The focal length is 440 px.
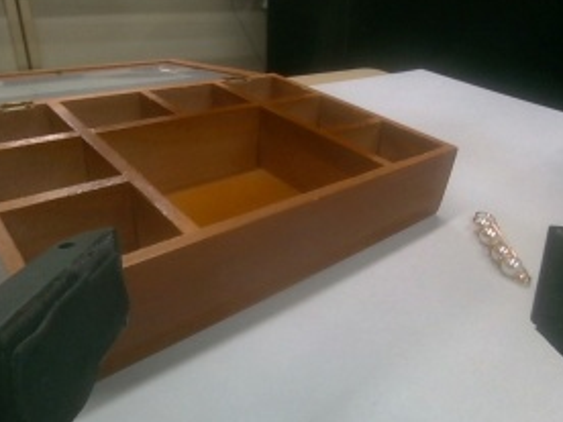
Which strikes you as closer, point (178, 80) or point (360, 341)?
point (360, 341)

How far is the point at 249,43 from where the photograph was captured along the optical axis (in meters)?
1.771

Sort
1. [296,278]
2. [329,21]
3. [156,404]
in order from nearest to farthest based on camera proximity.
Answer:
[156,404]
[296,278]
[329,21]

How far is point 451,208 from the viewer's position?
0.323 meters

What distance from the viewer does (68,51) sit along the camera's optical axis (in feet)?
4.432

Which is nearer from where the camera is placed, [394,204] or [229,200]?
[394,204]

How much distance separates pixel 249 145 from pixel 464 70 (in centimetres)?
84.4

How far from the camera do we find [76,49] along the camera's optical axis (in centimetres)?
136.4

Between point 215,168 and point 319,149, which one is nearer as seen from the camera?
point 319,149

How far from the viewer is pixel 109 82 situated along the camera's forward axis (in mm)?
471

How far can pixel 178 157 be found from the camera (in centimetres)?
29.7

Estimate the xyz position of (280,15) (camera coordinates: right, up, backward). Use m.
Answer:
(-0.003, 0.729, -1.654)

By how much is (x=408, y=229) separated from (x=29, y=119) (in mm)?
258

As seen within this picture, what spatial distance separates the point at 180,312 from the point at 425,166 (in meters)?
0.170

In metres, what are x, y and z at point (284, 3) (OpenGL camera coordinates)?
(0.012, 0.756, -1.613)

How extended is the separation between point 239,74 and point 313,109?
0.343ft

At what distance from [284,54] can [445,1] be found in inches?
29.70

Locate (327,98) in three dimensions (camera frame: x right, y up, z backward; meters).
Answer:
(0.037, 0.090, -0.357)

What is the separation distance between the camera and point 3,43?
4.044 feet

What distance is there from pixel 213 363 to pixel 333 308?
67 millimetres

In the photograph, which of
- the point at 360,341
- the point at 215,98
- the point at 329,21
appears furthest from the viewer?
the point at 329,21

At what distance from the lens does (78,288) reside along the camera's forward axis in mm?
72

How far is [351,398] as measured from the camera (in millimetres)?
180
